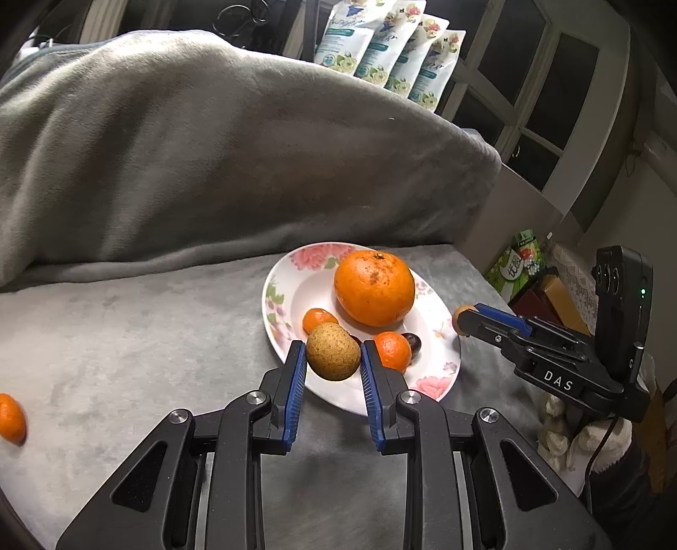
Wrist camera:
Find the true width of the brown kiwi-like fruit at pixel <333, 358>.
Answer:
About 1.1 inches across.
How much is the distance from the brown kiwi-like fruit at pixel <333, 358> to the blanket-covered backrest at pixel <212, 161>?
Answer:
Somewhere around 6.5 inches.
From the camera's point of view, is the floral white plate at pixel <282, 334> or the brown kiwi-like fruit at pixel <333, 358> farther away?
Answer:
The floral white plate is more distant.
